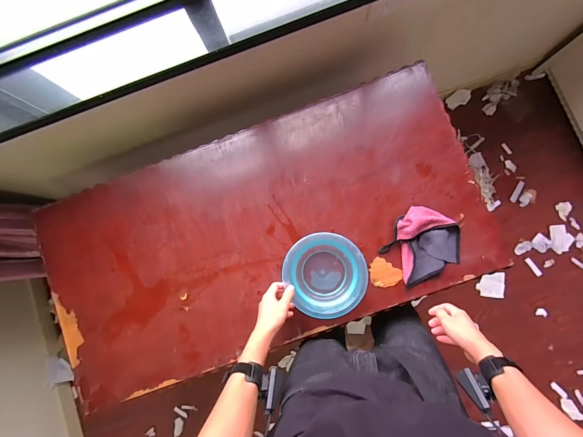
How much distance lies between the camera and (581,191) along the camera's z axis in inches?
55.60

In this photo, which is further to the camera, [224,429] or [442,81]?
[442,81]

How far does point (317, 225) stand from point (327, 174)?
0.138 meters

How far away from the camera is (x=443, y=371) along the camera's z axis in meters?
0.610

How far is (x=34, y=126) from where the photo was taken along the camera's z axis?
2.278ft

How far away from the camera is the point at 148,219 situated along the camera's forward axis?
809 millimetres

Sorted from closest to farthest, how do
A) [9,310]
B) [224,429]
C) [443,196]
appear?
[224,429], [443,196], [9,310]

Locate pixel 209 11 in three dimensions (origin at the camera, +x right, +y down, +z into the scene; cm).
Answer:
(-18.9, -47.5, 67.4)

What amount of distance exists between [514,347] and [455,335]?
116.5cm

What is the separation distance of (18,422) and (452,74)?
2.641 m

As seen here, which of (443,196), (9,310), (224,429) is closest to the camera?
(224,429)

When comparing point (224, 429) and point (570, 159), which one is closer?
point (224, 429)

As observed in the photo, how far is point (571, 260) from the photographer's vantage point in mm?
1417

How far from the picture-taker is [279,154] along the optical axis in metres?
0.798

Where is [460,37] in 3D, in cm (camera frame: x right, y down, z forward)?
(77.6, -83.5, 135.6)

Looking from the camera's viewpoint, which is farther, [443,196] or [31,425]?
[31,425]

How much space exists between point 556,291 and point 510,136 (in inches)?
30.80

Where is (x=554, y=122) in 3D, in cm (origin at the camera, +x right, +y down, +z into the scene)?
(129.1, -47.0, 144.5)

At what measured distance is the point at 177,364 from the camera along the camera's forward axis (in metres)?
0.767

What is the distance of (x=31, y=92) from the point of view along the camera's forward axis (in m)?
0.811

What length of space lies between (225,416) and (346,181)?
578 mm

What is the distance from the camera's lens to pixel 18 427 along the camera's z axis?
1.348 m

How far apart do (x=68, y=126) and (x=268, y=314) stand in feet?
2.826
